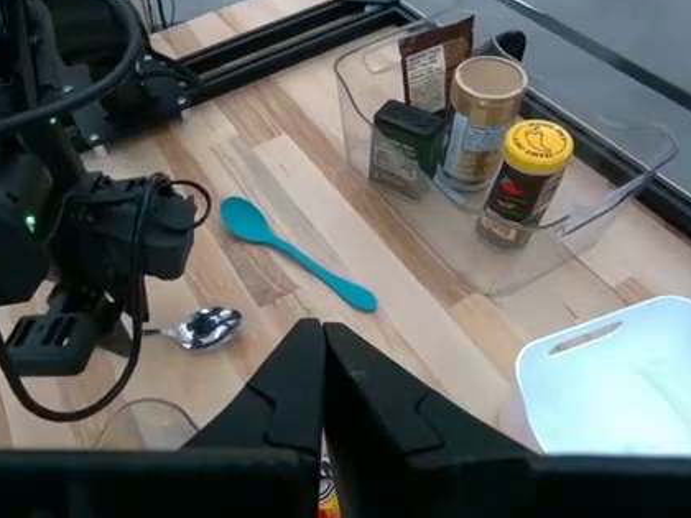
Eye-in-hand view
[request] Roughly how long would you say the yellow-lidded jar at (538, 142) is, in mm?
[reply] 114 millimeters
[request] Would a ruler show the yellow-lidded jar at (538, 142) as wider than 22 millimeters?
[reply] yes
